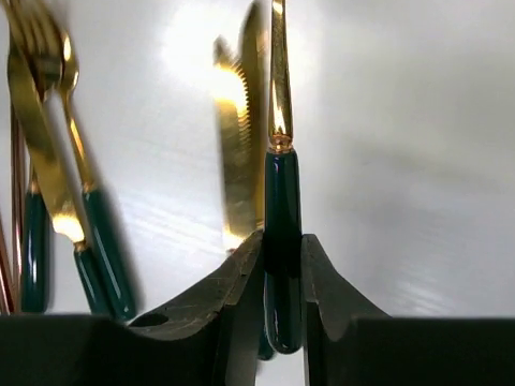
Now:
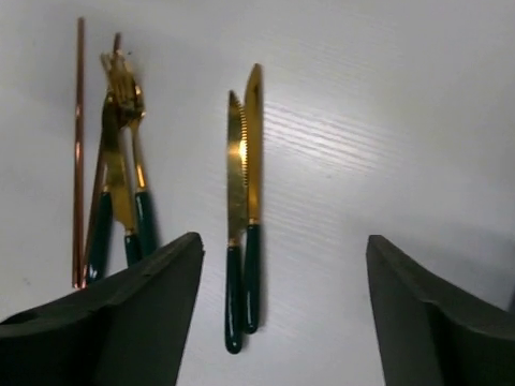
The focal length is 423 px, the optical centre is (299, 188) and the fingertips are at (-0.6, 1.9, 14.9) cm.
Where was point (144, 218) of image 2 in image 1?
[100, 226]
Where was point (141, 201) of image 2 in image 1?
[92, 202]
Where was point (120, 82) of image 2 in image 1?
[32, 21]
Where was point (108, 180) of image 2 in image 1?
[35, 175]
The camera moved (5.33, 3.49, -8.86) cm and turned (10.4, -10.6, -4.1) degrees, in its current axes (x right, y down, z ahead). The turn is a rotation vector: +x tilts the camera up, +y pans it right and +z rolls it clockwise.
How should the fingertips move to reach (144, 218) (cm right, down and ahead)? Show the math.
Match in image 1: (100, 226)
Lens distortion: small
With the camera's turn undone = (100, 226) rotated by (-10.4, 10.6, 4.1) degrees = (180, 289)
Shift in y = 289 - 218 = 71 px
Pixels from centre = 289 - 188 = 101 px
Depth = (focal length · move down - pixels from centre · move ahead) / shift = (423 · 3.49 - 101 · (-8.86)) / 71 = (1476.27 - (-894.86)) / 71 = 2371.13 / 71 = 33.4 cm
Right of the camera = (x - centre x) · depth / focal length = (144 - 299) · 33.4 / 423 = -12.2 cm
Down from the camera = (y - centre y) · depth / focal length = (218 - 188) · 33.4 / 423 = 2.4 cm
Offset = (right, down, depth) - fingertips = (-12.2, 2.4, 33.4) - (-0.6, 1.9, 14.9) = (-11.6, 0.5, 18.5) cm
Between the fingers? no
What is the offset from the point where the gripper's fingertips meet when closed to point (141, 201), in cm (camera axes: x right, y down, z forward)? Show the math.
Match in image 1: (92, 202)
Lens distortion: small
With the camera's turn undone = (92, 202) rotated by (-10.4, 10.6, 4.1) degrees = (176, 265)
Shift in y = 265 - 201 = 64 px
Pixels from centre = 265 - 188 = 77 px
Depth = (focal length · move down - pixels from centre · move ahead) / shift = (423 · 3.49 - 77 · (-8.86)) / 64 = (1476.27 - (-682.22)) / 64 = 2158.49 / 64 = 33.7 cm
Right of the camera = (x - centre x) · depth / focal length = (141 - 299) · 33.7 / 423 = -12.6 cm
Down from the camera = (y - centre y) · depth / focal length = (201 - 188) · 33.7 / 423 = 1.0 cm
Offset = (right, down, depth) - fingertips = (-12.6, 1.0, 33.7) - (-0.6, 1.9, 14.9) = (-12.0, -0.9, 18.8) cm
Between the fingers? no
